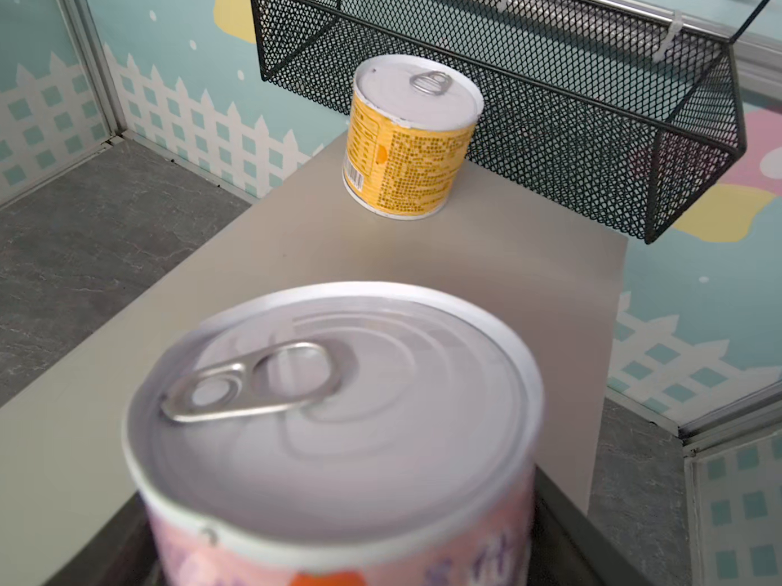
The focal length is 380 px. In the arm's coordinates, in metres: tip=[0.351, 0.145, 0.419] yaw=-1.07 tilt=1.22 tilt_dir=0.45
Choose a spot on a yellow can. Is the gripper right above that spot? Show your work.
Yellow can: at (417, 103)
Spot straight below the gripper: (322, 521)
Error right in the picture ≈ 0.038 m
Error up in the picture ≈ 0.171 m
Picture right, in the arm's axes = (cos(yaw), sin(yaw)) = (cos(-1.07), sin(-1.07)) = (0.480, -0.877)
Picture up, in the arm's axes = (-sin(yaw), cos(yaw)) = (0.877, 0.480)
Move = error right × picture right + error up × picture up = 0.038 × (0.480, -0.877) + 0.171 × (0.877, 0.480) = (0.168, 0.049) m
Goal = tip + move = (0.351, 0.145) + (0.168, 0.049) = (0.519, 0.194) m
Distance to move = √(0.168² + 0.049²) = 0.175 m
Lined up (within 0.02 m)? 0.175 ≥ 0.02, so no
